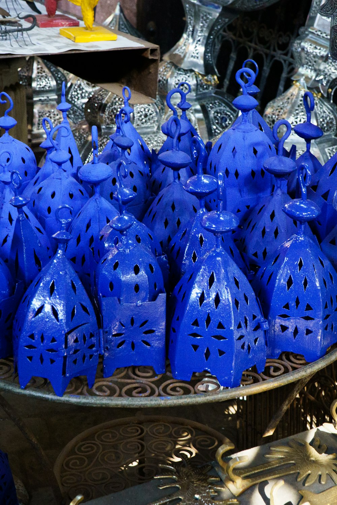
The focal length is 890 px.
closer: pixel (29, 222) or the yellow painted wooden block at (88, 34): pixel (29, 222)
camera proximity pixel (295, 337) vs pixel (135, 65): pixel (295, 337)
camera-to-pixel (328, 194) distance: 107.7 centimeters
